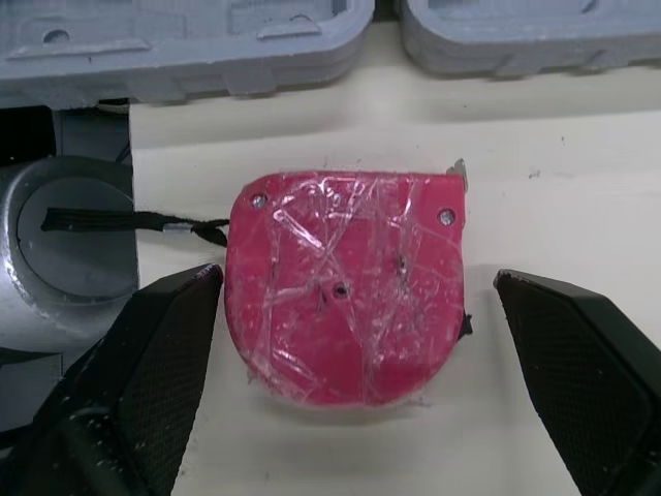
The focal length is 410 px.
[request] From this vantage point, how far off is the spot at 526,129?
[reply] 11.6 cm.
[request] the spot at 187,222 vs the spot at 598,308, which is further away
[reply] The spot at 187,222.
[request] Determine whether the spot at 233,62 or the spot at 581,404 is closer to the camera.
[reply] The spot at 581,404.
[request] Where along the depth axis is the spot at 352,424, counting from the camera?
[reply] 10.0 cm.
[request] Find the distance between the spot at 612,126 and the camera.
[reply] 11.6 cm.
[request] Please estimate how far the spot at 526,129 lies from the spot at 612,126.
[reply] 2.6 cm.
